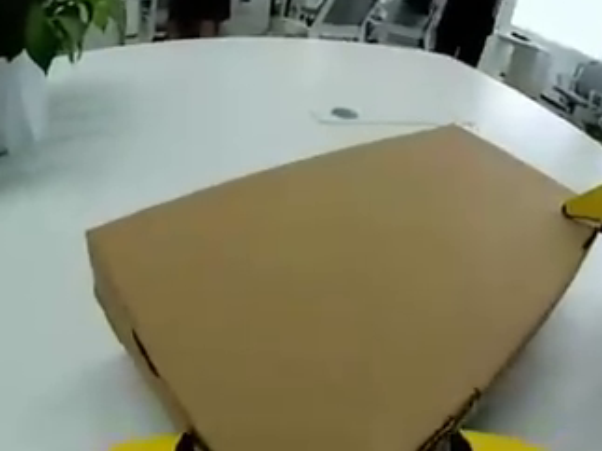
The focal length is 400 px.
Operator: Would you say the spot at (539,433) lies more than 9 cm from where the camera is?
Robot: Yes
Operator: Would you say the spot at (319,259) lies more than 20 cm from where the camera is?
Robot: No
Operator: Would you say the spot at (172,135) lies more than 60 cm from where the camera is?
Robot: No
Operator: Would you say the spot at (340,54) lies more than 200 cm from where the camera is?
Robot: No
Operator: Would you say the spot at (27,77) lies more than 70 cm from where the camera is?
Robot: No
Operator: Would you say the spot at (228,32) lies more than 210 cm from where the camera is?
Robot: Yes
